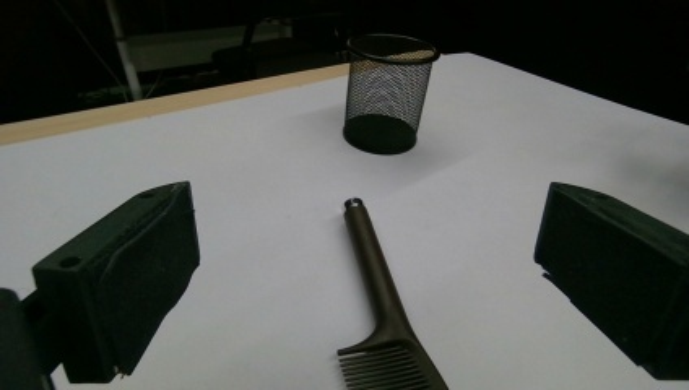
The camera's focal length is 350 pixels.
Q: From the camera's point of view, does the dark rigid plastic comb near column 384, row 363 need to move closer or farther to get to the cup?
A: farther
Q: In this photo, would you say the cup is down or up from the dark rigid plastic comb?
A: up
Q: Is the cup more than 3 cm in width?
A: Yes.
